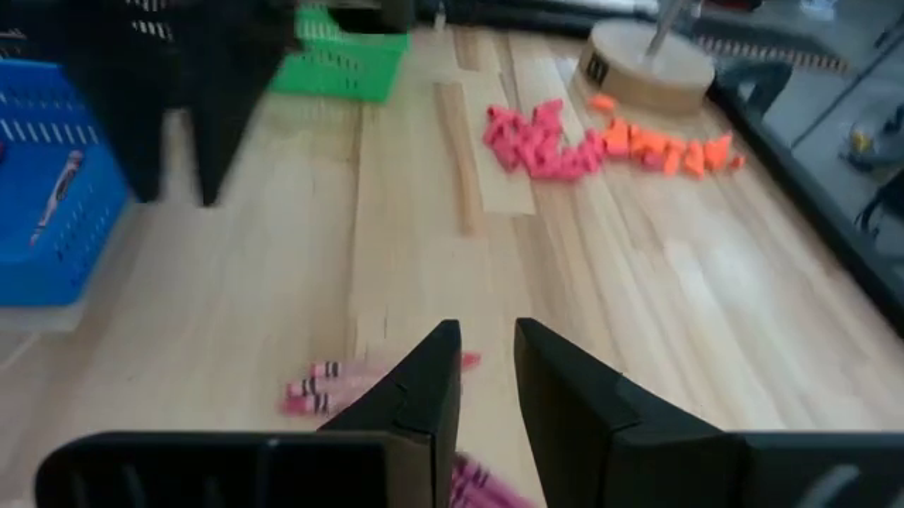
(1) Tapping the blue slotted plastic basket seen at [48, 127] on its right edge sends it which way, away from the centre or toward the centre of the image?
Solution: away from the centre
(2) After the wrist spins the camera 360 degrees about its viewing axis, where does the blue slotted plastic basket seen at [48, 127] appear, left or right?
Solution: left
